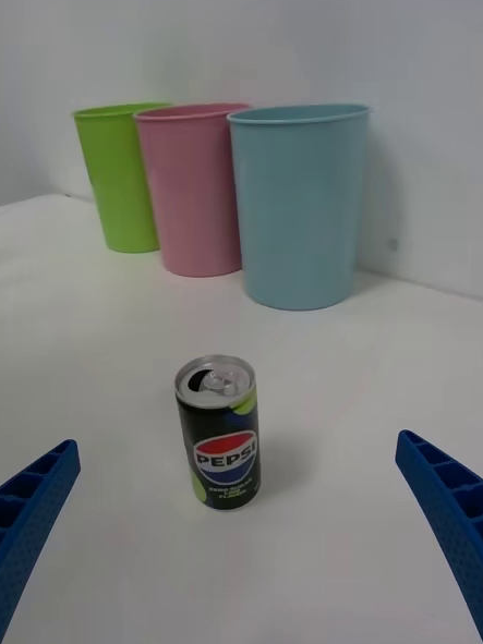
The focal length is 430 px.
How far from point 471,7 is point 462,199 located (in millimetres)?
189

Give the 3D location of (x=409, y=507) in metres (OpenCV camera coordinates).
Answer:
(0.118, 0.130, 0.299)

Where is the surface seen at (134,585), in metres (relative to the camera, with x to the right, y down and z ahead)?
(-0.067, 0.165, 0.262)

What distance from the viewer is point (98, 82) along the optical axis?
814 mm

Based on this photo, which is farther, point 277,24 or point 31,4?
point 31,4

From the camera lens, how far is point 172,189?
0.581 metres

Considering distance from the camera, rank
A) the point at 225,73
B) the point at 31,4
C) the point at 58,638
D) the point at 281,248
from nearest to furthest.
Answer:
the point at 58,638
the point at 281,248
the point at 225,73
the point at 31,4

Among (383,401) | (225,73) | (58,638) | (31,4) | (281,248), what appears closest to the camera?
(58,638)

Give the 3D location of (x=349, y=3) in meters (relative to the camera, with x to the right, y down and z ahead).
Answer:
(0.124, -0.366, 0.492)

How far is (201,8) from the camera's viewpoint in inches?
24.06

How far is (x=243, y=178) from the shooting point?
0.492m

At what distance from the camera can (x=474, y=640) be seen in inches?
9.02

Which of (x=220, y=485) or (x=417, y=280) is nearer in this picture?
(x=220, y=485)

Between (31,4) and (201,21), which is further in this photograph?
(31,4)

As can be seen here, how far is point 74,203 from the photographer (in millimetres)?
1038

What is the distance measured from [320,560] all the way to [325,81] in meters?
0.539

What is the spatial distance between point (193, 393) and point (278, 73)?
502mm

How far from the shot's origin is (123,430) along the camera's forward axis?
1.240 feet

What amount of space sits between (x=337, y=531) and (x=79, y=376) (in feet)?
0.981

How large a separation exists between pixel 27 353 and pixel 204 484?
30.6cm

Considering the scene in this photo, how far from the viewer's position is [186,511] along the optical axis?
305mm

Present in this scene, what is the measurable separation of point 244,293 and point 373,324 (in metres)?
0.178

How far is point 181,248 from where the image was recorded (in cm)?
62.8
